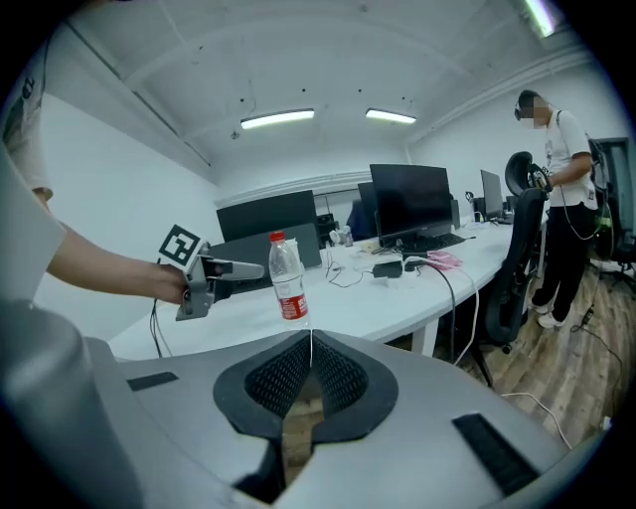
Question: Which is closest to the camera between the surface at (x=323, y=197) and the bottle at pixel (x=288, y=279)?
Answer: Closer: the bottle at pixel (x=288, y=279)

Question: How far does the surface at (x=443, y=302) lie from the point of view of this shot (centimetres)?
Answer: The camera is 28.9 centimetres from the surface at (x=443, y=302).

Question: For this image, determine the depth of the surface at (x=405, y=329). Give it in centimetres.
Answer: Approximately 28.8 centimetres.

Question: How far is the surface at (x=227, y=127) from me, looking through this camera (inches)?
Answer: Maybe 81.6 inches.

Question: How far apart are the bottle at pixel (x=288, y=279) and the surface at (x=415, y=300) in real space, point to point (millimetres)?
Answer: 316 millimetres

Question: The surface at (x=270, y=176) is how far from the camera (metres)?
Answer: Roughly 3.027 metres.

